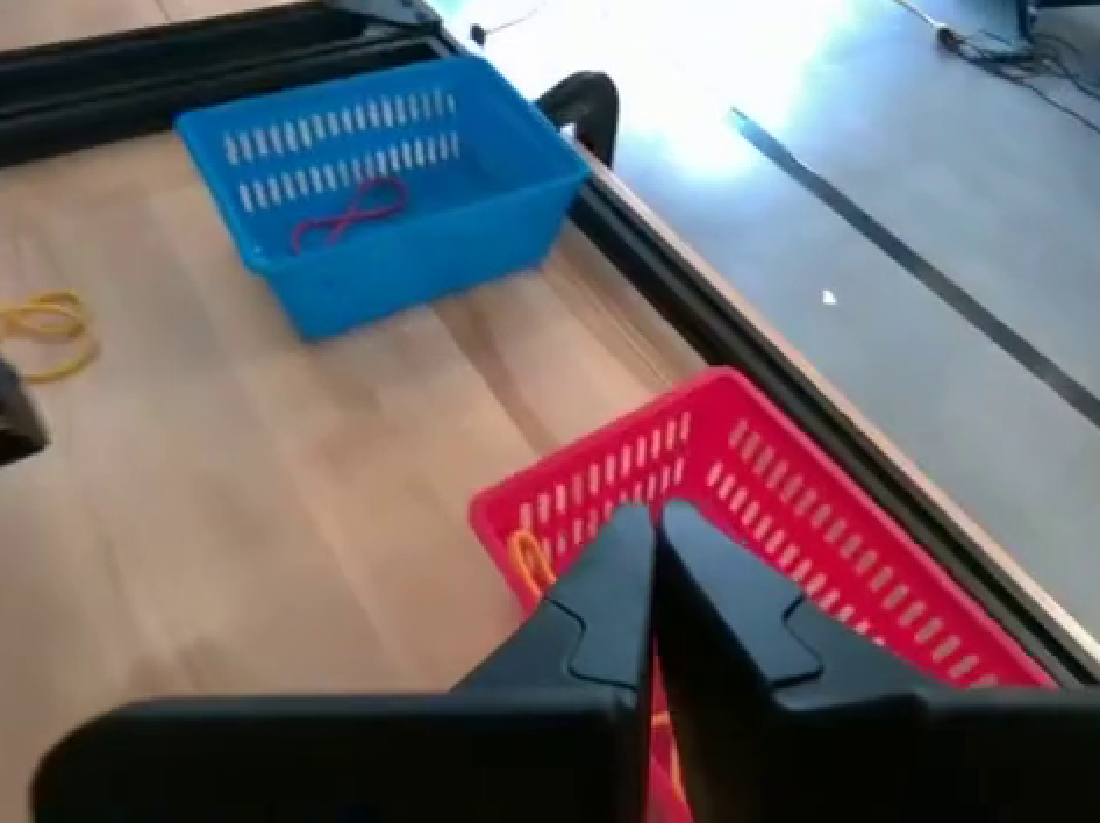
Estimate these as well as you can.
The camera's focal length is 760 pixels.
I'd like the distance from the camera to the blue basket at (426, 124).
395 mm
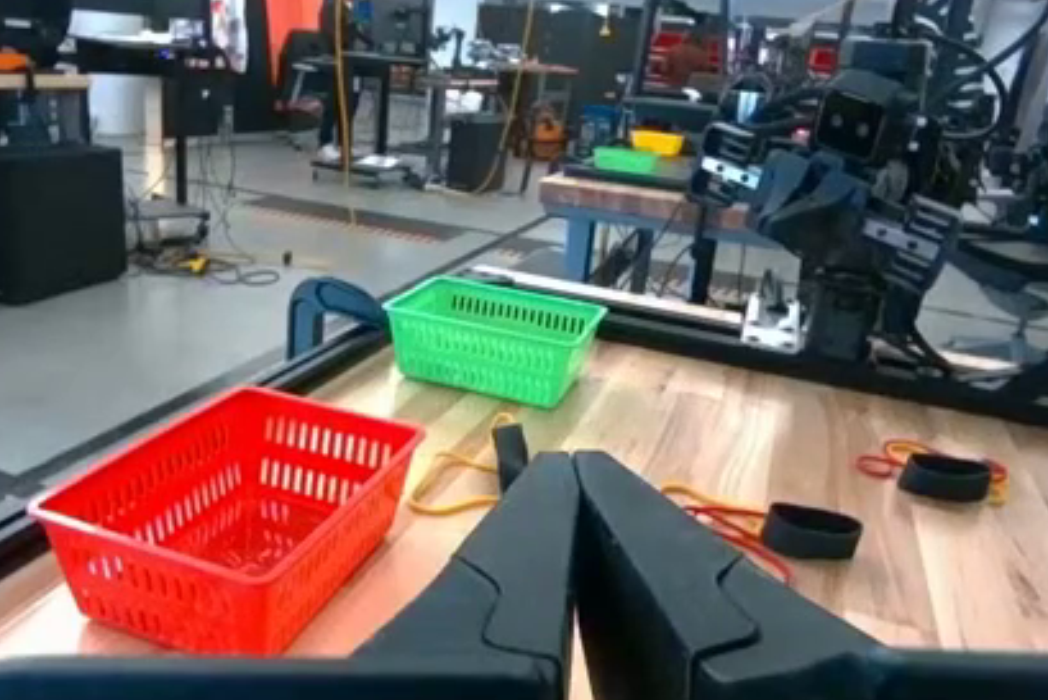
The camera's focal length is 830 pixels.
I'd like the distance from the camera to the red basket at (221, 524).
429 mm
